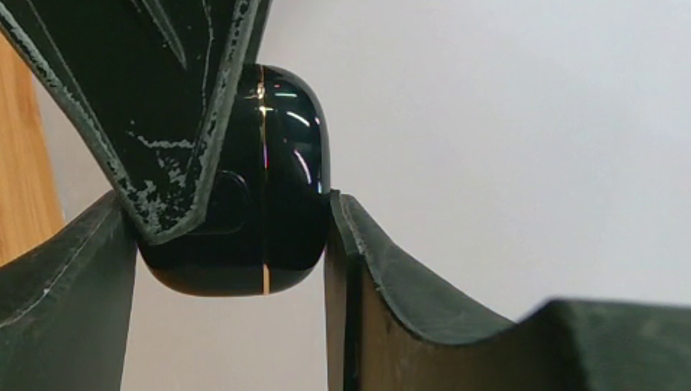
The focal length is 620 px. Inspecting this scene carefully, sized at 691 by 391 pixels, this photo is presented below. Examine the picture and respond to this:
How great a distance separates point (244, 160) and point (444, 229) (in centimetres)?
42.9

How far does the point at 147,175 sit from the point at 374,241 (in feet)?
0.15

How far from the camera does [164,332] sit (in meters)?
0.60

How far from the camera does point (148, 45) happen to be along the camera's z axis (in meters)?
0.11

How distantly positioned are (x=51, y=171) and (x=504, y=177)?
18.10 inches

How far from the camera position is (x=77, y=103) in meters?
0.11

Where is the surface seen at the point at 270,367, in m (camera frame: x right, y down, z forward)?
(-0.070, 0.154, 0.572)

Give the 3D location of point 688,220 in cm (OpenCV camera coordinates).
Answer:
(24.9, 1.7, 50.3)

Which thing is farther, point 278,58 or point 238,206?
point 278,58

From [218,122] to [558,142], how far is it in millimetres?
453

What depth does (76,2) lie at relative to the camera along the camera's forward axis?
103 mm

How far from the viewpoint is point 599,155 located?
518mm

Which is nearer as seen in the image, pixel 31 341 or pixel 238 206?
pixel 31 341

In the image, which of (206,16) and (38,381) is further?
(206,16)

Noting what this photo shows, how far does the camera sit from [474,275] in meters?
0.54

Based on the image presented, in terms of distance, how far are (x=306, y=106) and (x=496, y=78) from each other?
1.414ft

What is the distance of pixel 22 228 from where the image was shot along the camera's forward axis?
1.871 ft

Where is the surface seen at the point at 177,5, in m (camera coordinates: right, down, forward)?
(-0.030, -0.034, 0.106)

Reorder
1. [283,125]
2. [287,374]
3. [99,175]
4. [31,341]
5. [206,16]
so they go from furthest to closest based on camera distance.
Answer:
[99,175], [287,374], [283,125], [206,16], [31,341]

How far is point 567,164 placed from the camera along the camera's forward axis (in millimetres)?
523

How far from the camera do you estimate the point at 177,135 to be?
0.376ft

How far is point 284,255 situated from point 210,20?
5.3 cm

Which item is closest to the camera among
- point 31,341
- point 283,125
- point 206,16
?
point 31,341
